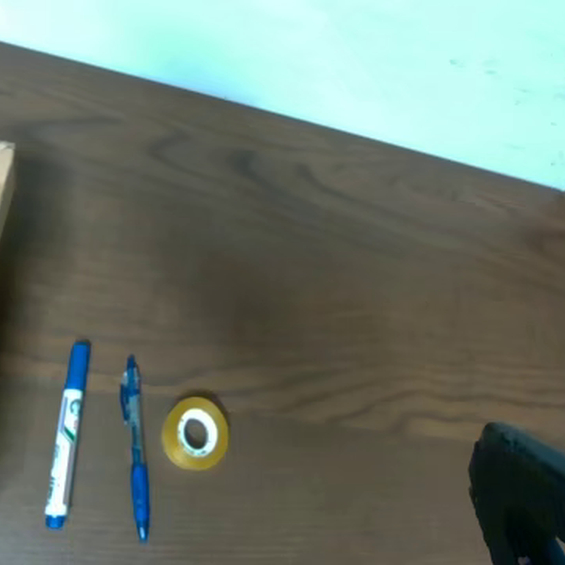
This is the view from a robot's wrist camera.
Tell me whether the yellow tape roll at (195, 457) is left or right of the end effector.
Left.

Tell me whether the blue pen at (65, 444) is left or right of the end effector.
Left.

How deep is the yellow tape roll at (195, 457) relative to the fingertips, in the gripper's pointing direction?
24.5cm.

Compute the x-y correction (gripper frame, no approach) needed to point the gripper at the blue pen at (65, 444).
Left: 12.2cm and down: 20.9cm.

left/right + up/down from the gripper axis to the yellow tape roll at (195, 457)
Left: 2.2cm and down: 23.2cm.

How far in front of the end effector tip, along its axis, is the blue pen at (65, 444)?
23.3cm.

